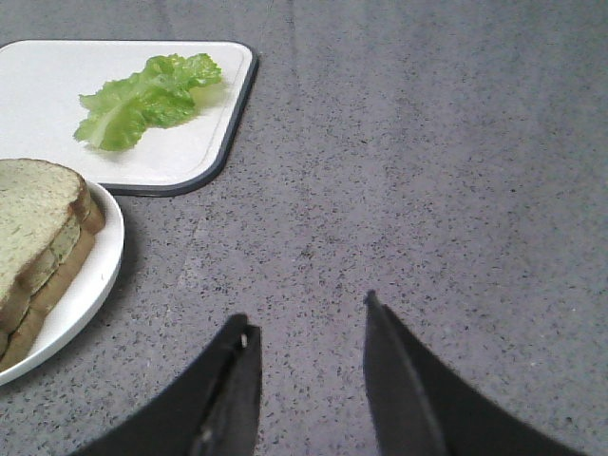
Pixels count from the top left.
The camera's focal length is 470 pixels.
Would it be wrong to deny that the lettuce near (153, 97) is to the left of the bread slice near (51, 218), from the camera's perspective?
no
If the lettuce near (153, 97) tows the bread slice near (51, 218) behind it, which way is the pair heading in the image, right or left?
right
